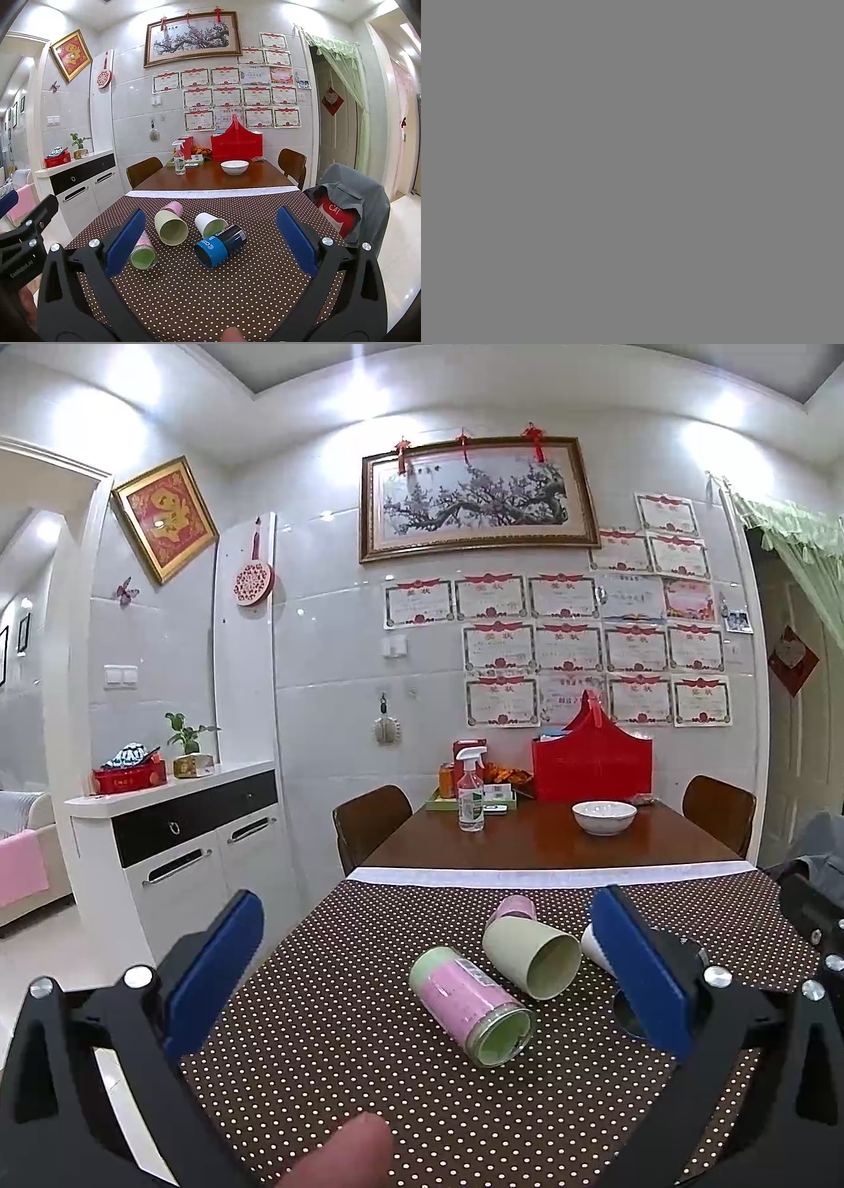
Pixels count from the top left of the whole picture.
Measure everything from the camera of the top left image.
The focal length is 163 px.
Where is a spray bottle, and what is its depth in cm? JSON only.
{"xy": [179, 162], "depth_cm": 103.4}
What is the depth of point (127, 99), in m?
1.458
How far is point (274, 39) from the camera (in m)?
1.198
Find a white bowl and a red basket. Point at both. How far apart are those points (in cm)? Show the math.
White bowl: pixel (235, 167), depth ≈ 92.5 cm
Red basket: pixel (237, 143), depth ≈ 129.7 cm
Offset across the image ≈ 19.5 cm
Depth offset = 129.7 - 92.5 = 37.2 cm
Distance = √(offset across the image² + depth offset²) = √(19.5² + 37.2²) = 42.0 cm
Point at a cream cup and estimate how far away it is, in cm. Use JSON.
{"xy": [171, 228], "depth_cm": 41.8}
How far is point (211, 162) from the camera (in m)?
1.315
